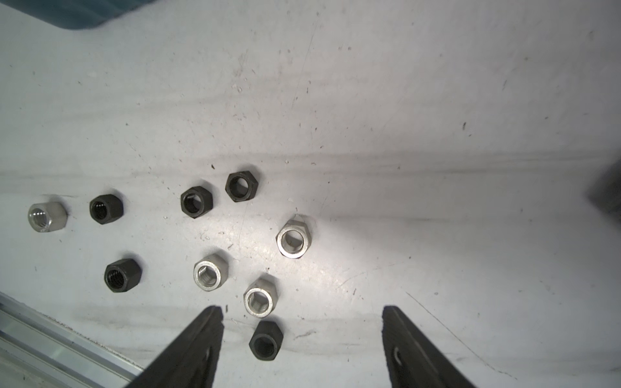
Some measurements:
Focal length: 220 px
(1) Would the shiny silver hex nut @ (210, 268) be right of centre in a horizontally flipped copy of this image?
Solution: yes
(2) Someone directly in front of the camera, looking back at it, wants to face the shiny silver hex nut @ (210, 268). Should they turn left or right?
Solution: right
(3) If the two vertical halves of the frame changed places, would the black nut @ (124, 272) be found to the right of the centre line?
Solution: yes
